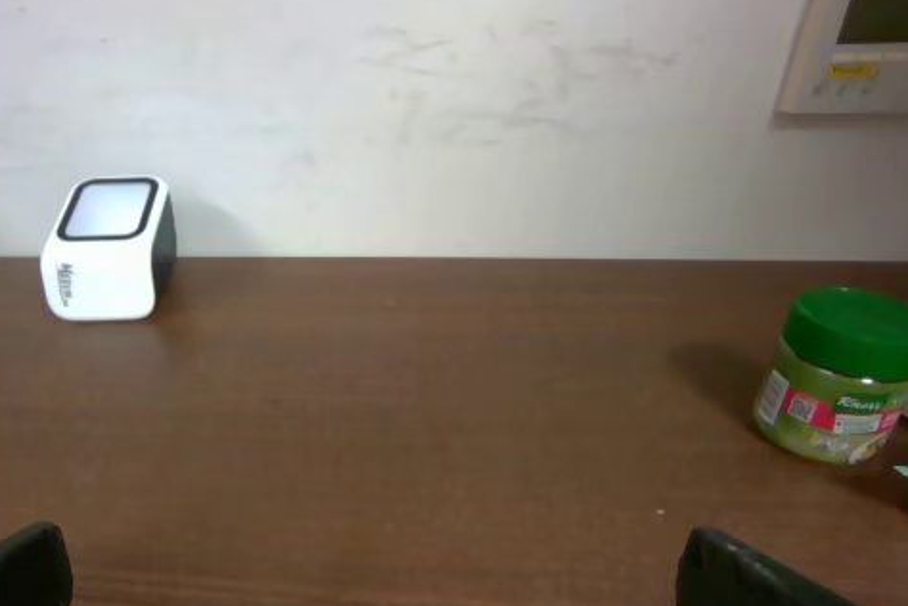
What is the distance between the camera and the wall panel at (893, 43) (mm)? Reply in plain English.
Somewhere near 506 mm.
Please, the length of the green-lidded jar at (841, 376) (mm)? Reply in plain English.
Around 99 mm long.
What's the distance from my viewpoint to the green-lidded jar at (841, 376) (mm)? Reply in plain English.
About 328 mm.
